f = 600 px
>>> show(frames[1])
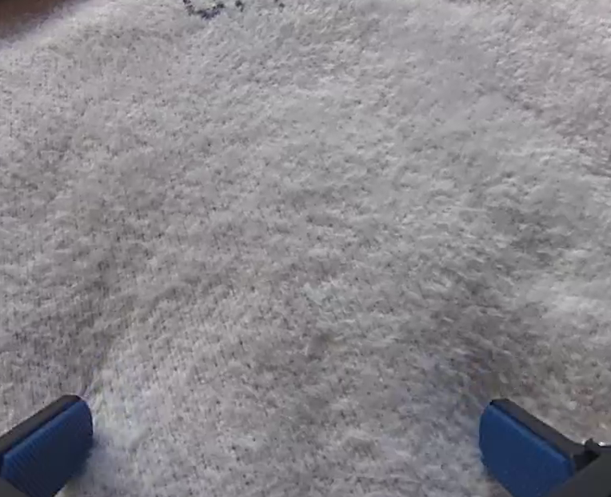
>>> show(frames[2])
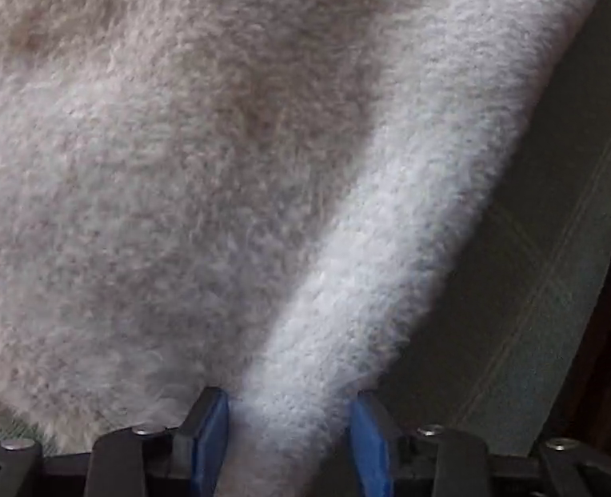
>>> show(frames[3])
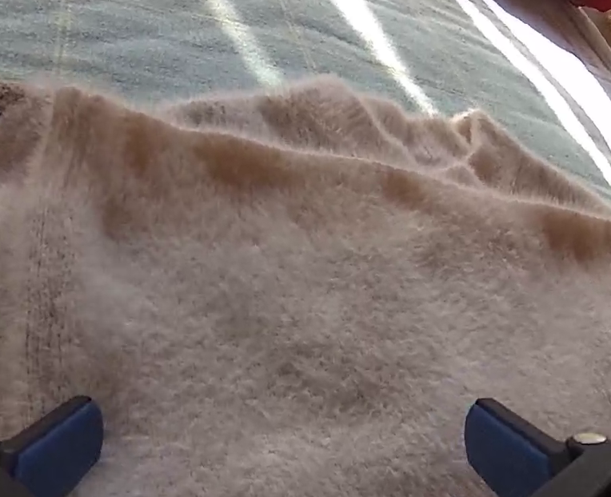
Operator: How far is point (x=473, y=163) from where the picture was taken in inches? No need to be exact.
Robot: Approximately 13 inches.
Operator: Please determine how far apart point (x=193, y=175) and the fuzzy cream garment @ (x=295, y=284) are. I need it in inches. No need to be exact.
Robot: Approximately 2 inches.
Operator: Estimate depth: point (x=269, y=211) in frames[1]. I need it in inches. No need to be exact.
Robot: Approximately 7 inches.
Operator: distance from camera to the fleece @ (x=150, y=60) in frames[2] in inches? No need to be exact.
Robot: Approximately 7 inches.
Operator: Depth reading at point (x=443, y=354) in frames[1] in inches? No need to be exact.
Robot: Approximately 6 inches.
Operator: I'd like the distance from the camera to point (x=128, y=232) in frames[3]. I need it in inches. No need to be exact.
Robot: Approximately 7 inches.
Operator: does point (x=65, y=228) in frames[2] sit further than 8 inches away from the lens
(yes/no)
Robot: No.
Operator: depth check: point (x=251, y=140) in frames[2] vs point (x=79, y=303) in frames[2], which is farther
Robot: Point (x=251, y=140) in frames[2].
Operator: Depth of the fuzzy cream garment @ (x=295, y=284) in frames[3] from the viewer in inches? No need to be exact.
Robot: Approximately 8 inches.
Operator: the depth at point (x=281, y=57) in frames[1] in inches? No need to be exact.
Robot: Approximately 9 inches.
